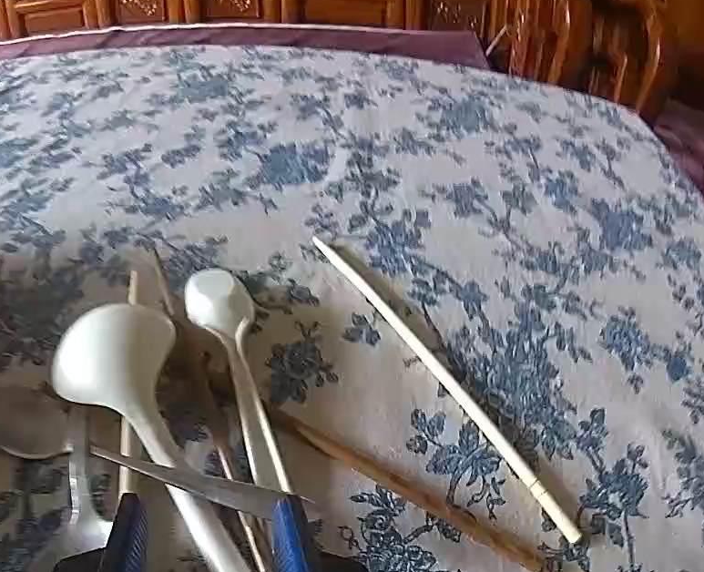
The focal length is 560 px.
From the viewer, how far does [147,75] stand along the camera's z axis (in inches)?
20.21

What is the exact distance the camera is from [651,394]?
0.805 feet

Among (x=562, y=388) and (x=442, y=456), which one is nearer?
(x=442, y=456)

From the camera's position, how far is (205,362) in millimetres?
224

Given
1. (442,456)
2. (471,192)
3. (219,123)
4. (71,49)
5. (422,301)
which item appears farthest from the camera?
(71,49)

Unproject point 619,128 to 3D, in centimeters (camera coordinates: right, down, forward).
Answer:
(28.6, -16.9, 52.6)

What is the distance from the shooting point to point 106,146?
15.05 inches

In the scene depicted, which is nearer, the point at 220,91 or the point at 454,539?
the point at 454,539

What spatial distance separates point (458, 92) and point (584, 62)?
0.248 m

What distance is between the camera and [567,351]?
260 mm

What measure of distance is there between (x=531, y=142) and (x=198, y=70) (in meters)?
0.321

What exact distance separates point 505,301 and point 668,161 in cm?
34.2

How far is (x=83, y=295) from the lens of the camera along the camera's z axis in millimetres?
255

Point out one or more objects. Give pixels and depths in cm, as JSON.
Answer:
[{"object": "floral cloth", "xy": [396, 171], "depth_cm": 37.4}, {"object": "thin metal utensil", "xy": [196, 481], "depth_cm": 17.9}]

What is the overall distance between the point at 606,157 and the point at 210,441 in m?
0.419

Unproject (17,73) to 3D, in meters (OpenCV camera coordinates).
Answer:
(-0.371, -0.270, 0.545)

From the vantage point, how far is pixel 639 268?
0.328 meters

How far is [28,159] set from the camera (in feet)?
1.204
